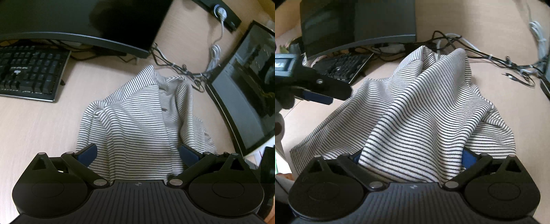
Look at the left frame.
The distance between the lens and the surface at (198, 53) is 47 centimeters.
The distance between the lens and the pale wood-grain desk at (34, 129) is 16 centimeters.
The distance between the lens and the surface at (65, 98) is 22 centimeters.
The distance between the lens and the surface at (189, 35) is 40 centimeters.
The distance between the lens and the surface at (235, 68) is 38 centimeters.
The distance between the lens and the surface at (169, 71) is 47 centimeters.
